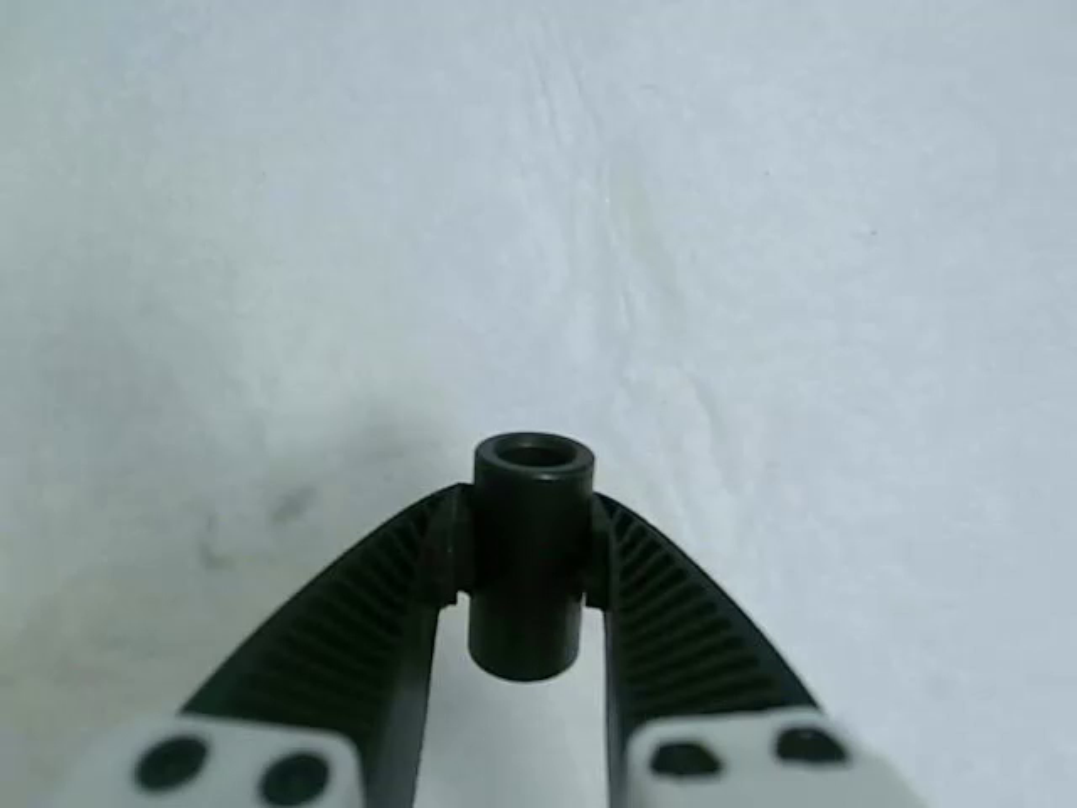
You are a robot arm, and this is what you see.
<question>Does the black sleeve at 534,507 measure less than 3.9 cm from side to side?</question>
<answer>yes</answer>
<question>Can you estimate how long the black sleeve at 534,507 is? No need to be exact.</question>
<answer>The longest side of the black sleeve at 534,507 is approximately 4 cm.</answer>
